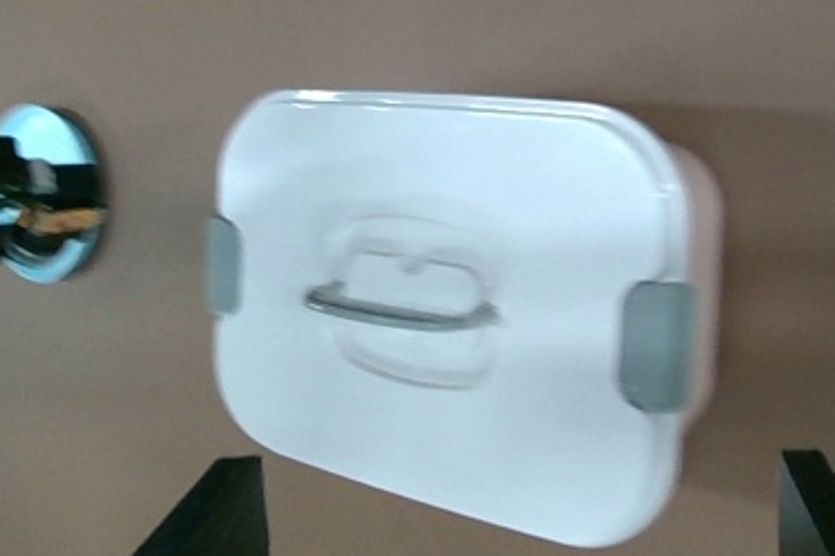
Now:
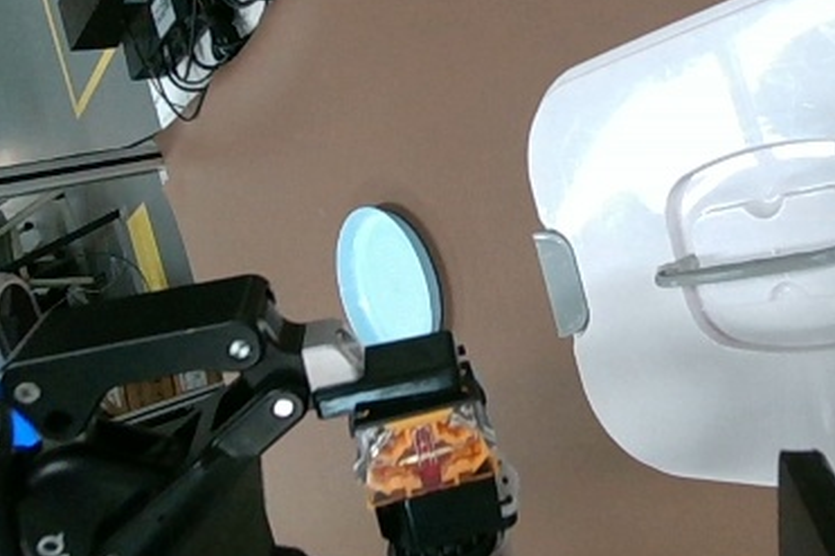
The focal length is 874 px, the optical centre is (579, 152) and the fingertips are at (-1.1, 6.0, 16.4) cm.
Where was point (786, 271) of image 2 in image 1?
[405, 325]
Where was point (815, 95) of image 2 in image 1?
[470, 196]
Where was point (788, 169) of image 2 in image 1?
[436, 242]
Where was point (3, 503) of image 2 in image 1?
out of view
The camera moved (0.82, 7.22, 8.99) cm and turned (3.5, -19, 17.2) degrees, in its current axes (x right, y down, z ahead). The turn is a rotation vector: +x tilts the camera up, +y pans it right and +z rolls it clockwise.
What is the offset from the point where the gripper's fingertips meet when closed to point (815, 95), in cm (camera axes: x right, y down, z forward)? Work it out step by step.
Same point in image 1: (470, 196)
Lens distortion: small
Corrected for the turn = (470, 196) rotated by (-3.5, 19, -17.2) degrees = (786, 237)
Shift in y = 237 − 95 = 142 px
Pixels from centre = 237 − 152 = 85 px
Depth = (focal length × move down − pixels from centre × move ahead) ÷ shift = (874 × 7.22 − 85 × 8.99) ÷ 142 = (6310.28 − 764.15) ÷ 142 = 5546.13 ÷ 142 = 39.1 cm
Right of the camera = (x − centre x) × depth ÷ focal length = (815 − 579) × 39.1 ÷ 874 = 10.6 cm
Down from the camera = (y − centre y) × depth ÷ focal length = (95 − 152) × 39.1 ÷ 874 = -2.6 cm
From the fingertips = (right, down, depth) − fingertips = (10.6, -2.6, 39.1) − (-1.1, 6.0, 16.4) = (11.7, -8.6, 22.7) cm
Would closing now pinch that exact spot? no
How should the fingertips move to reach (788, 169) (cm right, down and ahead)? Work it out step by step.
Same point in image 1: (436, 242)
Lens distortion: small
Corrected for the turn = (436, 242) rotated by (-3.5, 19, -17.2) degrees = (766, 292)
Shift in y = 292 − 169 = 123 px
Pixels from centre = 292 − 152 = 140 px
Depth = (focal length × move down − pixels from centre × move ahead) ÷ shift = (874 × 7.22 − 140 × 8.99) ÷ 123 = (6310.28 − 1258.6) ÷ 123 = 5051.68 ÷ 123 = 41.1 cm
Right of the camera = (x − centre x) × depth ÷ focal length = (788 − 579) × 41.1 ÷ 874 = 9.8 cm
Down from the camera = (y − centre y) × depth ÷ focal length = (169 − 152) × 41.1 ÷ 874 = 0.8 cm
From the fingertips = (right, down, depth) − fingertips = (9.8, 0.8, 41.1) − (-1.1, 6.0, 16.4) = (10.9, -5.2, 24.7) cm
Would closing now pinch that exact spot? no
